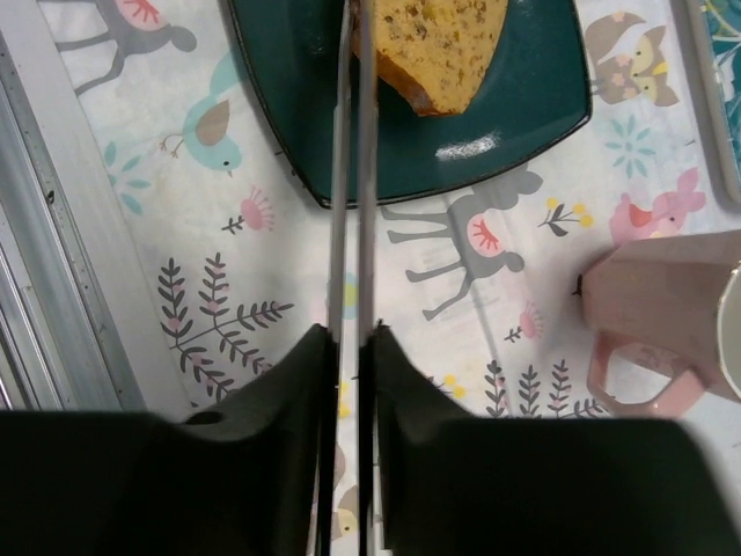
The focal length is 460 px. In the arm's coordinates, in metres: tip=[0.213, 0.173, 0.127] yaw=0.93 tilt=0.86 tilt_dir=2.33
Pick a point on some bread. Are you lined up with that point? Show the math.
Bread: at (435, 45)
Where the gripper would land if it went straight down: (321, 304)
Gap right in the image ≈ 0.047 m
Gap up in the image ≈ 0.124 m
Image right, in the arm's axes = (cos(yaw), sin(yaw)) = (cos(0.93), sin(0.93)) = (0.598, 0.802)
Image up, in the arm's axes = (-sin(yaw), cos(yaw)) = (-0.802, 0.598)
Move = gap right × image right + gap up × image up = 0.047 × (0.598, 0.802) + 0.124 × (-0.802, 0.598) = (-0.071, 0.112) m
New position = tip + move = (0.213, 0.173) + (-0.071, 0.112) = (0.142, 0.285) m
Length of the move = √((-0.071)² + 0.112²) = 0.133 m
Lined up (within 0.02 m)? 0.133 ≥ 0.02, so no
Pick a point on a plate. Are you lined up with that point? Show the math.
Plate: at (534, 99)
Where the gripper would land if it went straight down: (321, 304)
Gap right in the image ≈ 0.116 m
Gap up in the image ≈ 0.117 m
Image right, in the arm's axes = (cos(yaw), sin(yaw)) = (cos(0.93), sin(0.93)) = (0.598, 0.802)
Image up, in the arm's axes = (-sin(yaw), cos(yaw)) = (-0.802, 0.598)
Move = gap right × image right + gap up × image up = 0.116 × (0.598, 0.802) + 0.117 × (-0.802, 0.598) = (-0.024, 0.163) m
New position = tip + move = (0.213, 0.173) + (-0.024, 0.163) = (0.189, 0.336) m
Length of the move = √((-0.024)² + 0.163²) = 0.165 m
Lined up (within 0.02 m)? 0.165 ≥ 0.02, so no
